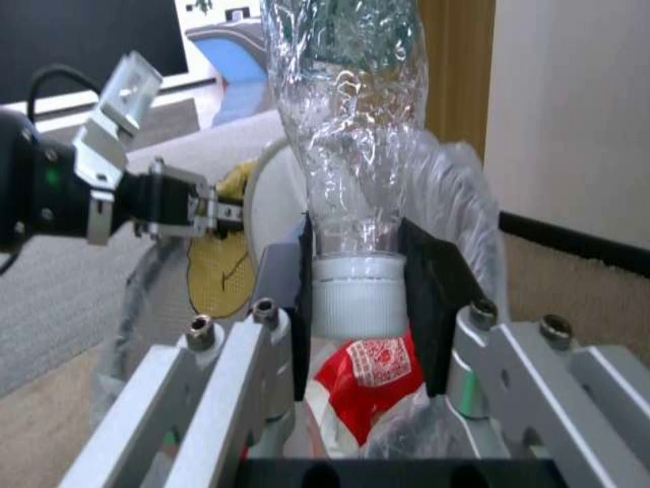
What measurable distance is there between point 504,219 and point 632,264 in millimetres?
291

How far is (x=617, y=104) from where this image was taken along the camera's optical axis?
74.9 centimetres

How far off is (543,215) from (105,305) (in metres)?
1.319

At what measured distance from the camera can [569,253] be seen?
0.863 meters

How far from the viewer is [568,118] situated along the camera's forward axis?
825 millimetres

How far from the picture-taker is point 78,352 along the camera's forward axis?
0.861 meters

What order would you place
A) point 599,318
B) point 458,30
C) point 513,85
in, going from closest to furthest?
point 458,30, point 599,318, point 513,85

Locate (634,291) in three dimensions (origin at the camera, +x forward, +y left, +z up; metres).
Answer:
(0.723, -0.680, -0.081)

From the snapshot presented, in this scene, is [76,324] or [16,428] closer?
[16,428]

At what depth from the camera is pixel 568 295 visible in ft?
2.441

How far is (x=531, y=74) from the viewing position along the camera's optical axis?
33.94 inches

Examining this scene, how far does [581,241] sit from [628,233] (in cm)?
9.2

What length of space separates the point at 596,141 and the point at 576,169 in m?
0.063

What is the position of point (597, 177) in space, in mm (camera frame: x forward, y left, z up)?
(810, -672, 120)

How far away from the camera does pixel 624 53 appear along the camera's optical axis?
719 millimetres

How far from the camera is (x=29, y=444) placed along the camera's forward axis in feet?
2.158

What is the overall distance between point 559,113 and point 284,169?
2.901 ft

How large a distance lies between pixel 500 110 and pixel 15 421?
4.335ft

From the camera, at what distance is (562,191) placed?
0.878 metres

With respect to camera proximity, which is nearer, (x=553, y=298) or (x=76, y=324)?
(x=553, y=298)

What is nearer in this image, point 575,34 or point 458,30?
point 458,30

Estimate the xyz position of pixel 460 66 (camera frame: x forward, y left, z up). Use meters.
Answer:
(0.570, -0.233, 0.229)

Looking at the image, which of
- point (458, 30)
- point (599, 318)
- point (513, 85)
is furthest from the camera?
point (513, 85)
